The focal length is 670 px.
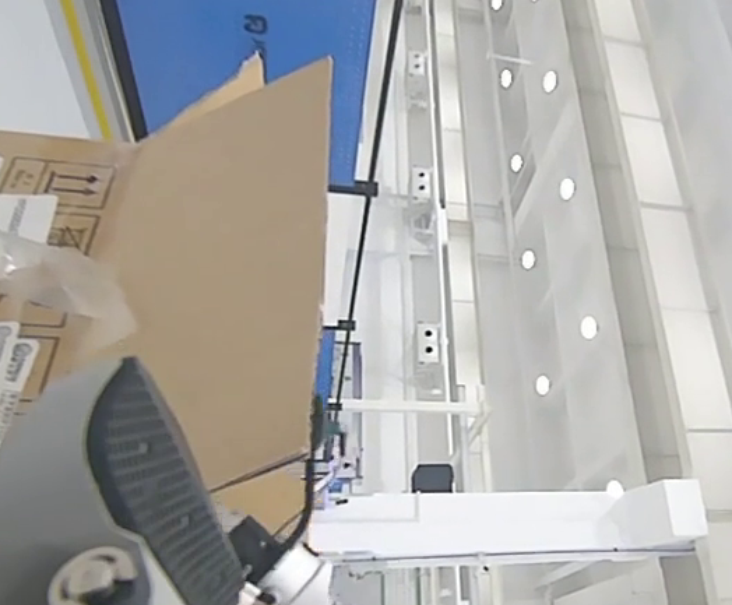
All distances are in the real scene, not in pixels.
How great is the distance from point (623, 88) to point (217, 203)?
627.2 cm

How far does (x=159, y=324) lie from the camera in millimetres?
283

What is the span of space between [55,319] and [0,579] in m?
0.243

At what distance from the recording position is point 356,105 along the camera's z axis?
3.011 m

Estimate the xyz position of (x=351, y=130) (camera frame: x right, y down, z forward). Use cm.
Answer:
(-5.7, -76.4, 313.5)

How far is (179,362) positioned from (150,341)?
0.022m

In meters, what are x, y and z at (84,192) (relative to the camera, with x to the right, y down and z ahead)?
(-0.136, -0.053, 0.357)

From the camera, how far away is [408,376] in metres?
7.012

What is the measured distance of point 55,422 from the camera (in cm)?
10.1

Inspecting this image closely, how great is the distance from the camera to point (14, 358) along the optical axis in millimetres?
298

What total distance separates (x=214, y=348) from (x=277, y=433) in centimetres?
5.3

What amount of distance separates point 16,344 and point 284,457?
15.1 centimetres

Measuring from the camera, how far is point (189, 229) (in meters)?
0.312

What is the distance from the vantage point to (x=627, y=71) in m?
5.886

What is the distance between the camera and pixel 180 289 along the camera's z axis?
0.947 feet

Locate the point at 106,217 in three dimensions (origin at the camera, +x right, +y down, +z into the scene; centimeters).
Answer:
(-12.3, -4.0, 34.8)

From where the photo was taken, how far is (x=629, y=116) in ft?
18.717
